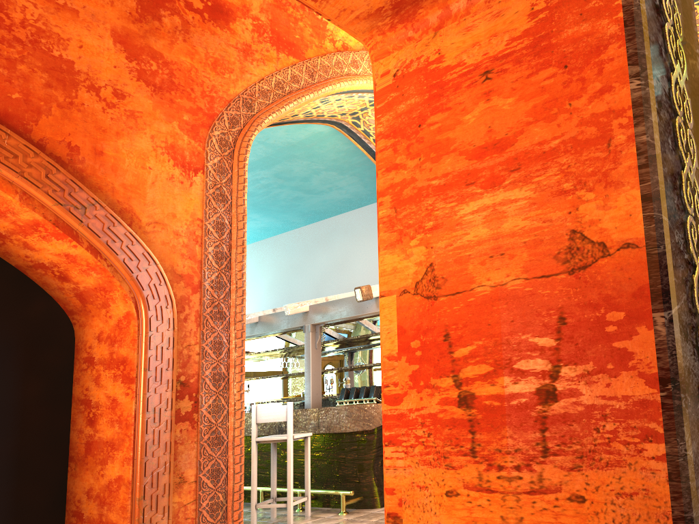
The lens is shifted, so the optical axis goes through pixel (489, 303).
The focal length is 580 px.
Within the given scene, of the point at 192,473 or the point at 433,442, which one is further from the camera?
the point at 192,473

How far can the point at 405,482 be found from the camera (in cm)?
210

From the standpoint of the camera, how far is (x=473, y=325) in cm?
200

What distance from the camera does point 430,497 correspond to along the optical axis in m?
2.03

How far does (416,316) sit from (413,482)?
0.59 metres

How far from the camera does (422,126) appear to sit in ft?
7.29

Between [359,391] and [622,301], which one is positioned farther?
[359,391]

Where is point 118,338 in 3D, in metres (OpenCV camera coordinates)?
(-2.29, 0.21, 3.59)

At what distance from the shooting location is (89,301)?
3.68 metres

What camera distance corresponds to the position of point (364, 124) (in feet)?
21.5

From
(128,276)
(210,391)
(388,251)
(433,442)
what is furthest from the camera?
(210,391)

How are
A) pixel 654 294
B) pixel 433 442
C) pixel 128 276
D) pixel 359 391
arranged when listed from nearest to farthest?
1. pixel 654 294
2. pixel 433 442
3. pixel 128 276
4. pixel 359 391

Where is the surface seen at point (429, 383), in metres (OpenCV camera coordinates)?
(-0.21, 0.28, 2.08)

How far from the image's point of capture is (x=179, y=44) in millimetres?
3948

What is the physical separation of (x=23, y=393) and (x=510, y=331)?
3480 mm

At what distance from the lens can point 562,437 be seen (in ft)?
5.81

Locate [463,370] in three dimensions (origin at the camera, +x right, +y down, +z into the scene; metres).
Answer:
(-0.08, 0.23, 2.00)

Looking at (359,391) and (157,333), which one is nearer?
(157,333)

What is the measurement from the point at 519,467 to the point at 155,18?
3.89 metres

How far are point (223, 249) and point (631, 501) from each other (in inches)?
134

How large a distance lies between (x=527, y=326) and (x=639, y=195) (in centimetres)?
53

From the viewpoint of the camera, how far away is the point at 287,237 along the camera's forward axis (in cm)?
1058

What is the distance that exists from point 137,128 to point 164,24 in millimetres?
800
